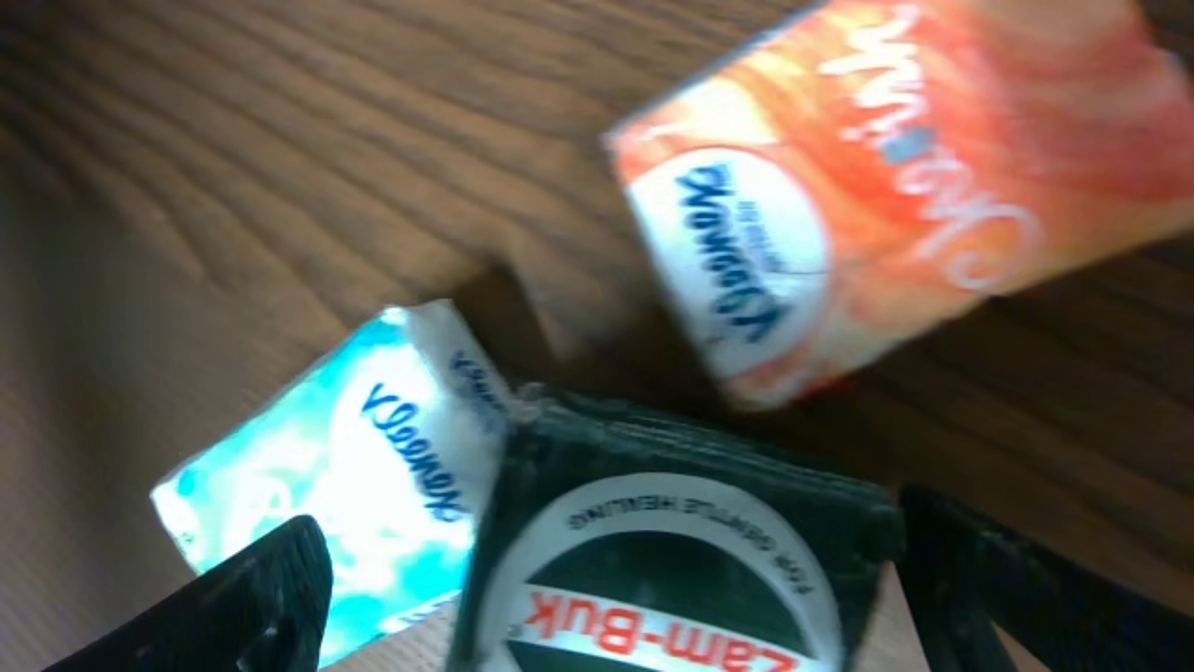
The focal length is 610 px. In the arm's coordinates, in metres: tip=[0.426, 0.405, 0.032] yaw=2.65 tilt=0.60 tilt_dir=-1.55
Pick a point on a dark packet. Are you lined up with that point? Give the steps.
Dark packet: pixel (681, 553)
Spot straight below the gripper: (590, 555)
Gap right in the image ≈ 0.016 m
Gap up in the image ≈ 0.004 m
Image right, in the arm's axes = (cos(yaw), sin(yaw)) = (cos(2.65), sin(2.65)) = (-0.882, 0.472)
Image up, in the arm's axes = (-sin(yaw), cos(yaw)) = (-0.472, -0.882)
Move = gap right · image right + gap up · image up = 0.016 · (-0.882, 0.472) + 0.004 · (-0.472, -0.882) = (-0.016, 0.004) m
New position = tip + move = (0.426, 0.405) + (-0.016, 0.004) = (0.410, 0.409) m
Length of the move = √((-0.016)² + 0.004²) = 0.016 m
Lined up (within 0.02 m)? 0.016 < 0.02, so yes
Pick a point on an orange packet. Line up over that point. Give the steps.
Orange packet: pixel (930, 150)
Spot straight below the gripper: (590, 555)
Gap right in the image ≈ 0.050 m
Gap up in the image ≈ 0.060 m
Image right, in the arm's axes = (cos(yaw), sin(yaw)) = (cos(2.65), sin(2.65)) = (-0.882, 0.472)
Image up, in the arm's axes = (-sin(yaw), cos(yaw)) = (-0.472, -0.882)
Move = gap right · image right + gap up · image up = 0.050 · (-0.882, 0.472) + 0.060 · (-0.472, -0.882) = (-0.072, -0.029) m
New position = tip + move = (0.426, 0.405) + (-0.072, -0.029) = (0.354, 0.376) m
Length of the move = √((-0.072)² + (-0.029)²) = 0.078 m
Lined up already (within 0.02 m)? 0.078 ≥ 0.02, so no
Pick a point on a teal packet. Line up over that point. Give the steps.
Teal packet: pixel (366, 450)
Spot straight below the gripper: (590, 555)
Gap right in the image ≈ -0.045 m
Gap up in the image ≈ 0.014 m
Image right, in the arm's axes = (cos(yaw), sin(yaw)) = (cos(2.65), sin(2.65)) = (-0.882, 0.472)
Image up, in the arm's axes = (-sin(yaw), cos(yaw)) = (-0.472, -0.882)
Move = gap right · image right + gap up · image up = -0.045 · (-0.882, 0.472) + 0.014 · (-0.472, -0.882) = (0.033, -0.034) m
New position = tip + move = (0.426, 0.405) + (0.033, -0.034) = (0.459, 0.371) m
Length of the move = √(0.033² + (-0.034)²) = 0.047 m
Lined up already (within 0.02 m)? 0.047 ≥ 0.02, so no
